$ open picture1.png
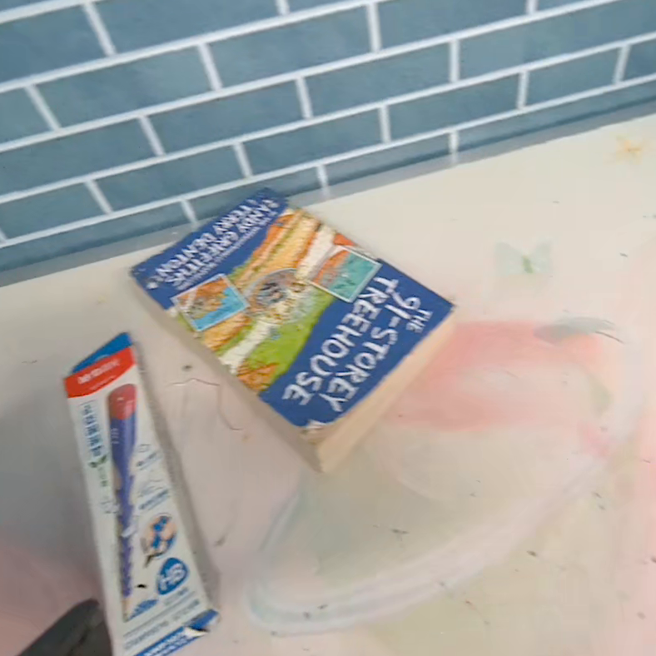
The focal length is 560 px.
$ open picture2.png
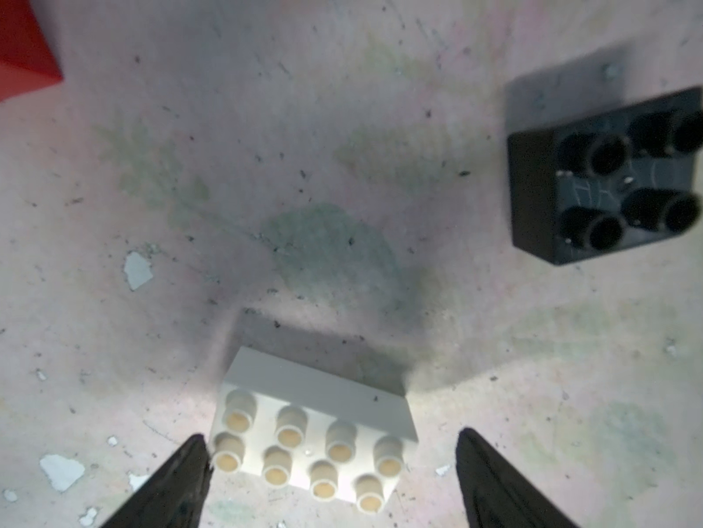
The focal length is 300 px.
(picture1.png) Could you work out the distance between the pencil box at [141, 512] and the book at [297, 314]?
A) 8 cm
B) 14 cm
B) 14 cm
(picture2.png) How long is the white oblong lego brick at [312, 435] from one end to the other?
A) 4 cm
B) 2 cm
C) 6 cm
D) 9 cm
C) 6 cm
